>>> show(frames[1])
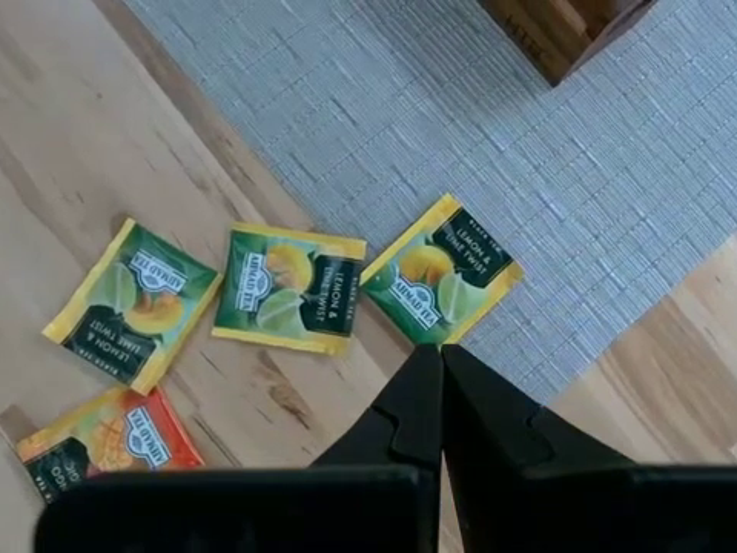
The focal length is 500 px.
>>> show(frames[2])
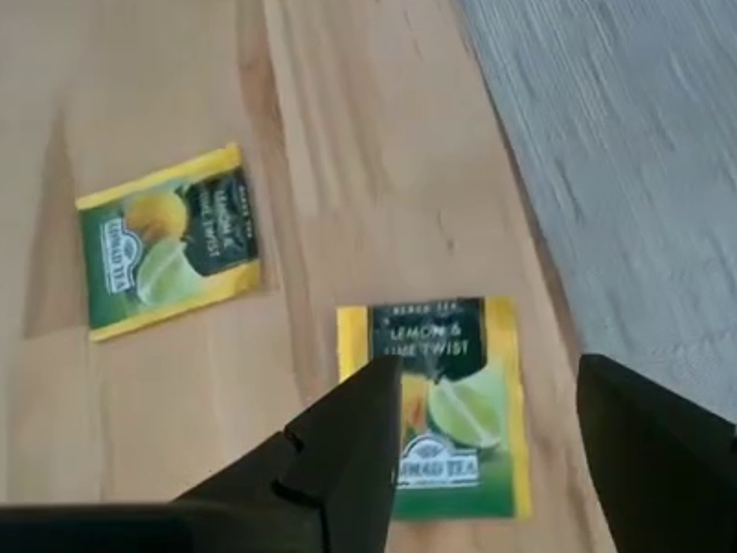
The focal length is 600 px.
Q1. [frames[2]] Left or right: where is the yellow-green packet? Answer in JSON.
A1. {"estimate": "left"}

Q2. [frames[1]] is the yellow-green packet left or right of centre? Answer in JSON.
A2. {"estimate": "left"}

